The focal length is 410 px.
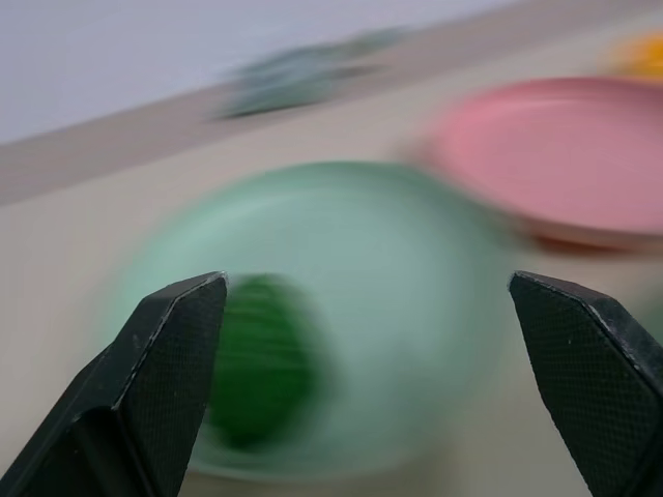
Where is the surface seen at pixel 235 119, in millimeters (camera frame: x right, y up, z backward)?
(-100, 136, -426)

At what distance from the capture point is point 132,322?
6.9cm

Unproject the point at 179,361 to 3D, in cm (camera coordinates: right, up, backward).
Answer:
(-2.7, -2.0, -7.3)

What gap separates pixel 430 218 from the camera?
22.7 centimetres

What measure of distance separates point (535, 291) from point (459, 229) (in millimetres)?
127

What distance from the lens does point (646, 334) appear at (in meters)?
0.067

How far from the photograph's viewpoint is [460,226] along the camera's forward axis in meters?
0.214

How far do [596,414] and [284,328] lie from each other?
97 millimetres

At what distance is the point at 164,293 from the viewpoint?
3.06 inches

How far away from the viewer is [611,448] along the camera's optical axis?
0.066 meters

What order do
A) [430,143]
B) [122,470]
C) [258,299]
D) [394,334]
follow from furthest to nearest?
[430,143] > [394,334] > [258,299] > [122,470]

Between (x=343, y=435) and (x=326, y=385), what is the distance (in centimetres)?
2.2

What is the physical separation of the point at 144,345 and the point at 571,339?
7.6 centimetres

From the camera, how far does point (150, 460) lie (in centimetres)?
6.3

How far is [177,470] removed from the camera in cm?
7.0

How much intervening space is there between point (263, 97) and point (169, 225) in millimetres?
234

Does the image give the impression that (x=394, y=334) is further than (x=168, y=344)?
Yes

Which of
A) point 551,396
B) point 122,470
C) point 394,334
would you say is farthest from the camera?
point 394,334

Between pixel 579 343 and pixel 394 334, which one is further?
pixel 394 334

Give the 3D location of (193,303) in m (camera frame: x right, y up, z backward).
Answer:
(-0.027, -0.011, -0.080)

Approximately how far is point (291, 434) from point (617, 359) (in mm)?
111

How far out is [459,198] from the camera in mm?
217
